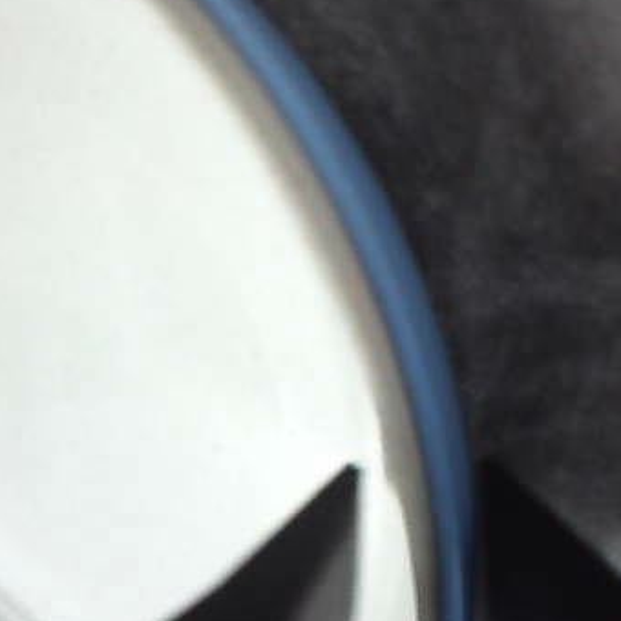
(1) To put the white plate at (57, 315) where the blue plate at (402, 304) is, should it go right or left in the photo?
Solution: Right.
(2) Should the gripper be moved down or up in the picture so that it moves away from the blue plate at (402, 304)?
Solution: Down.
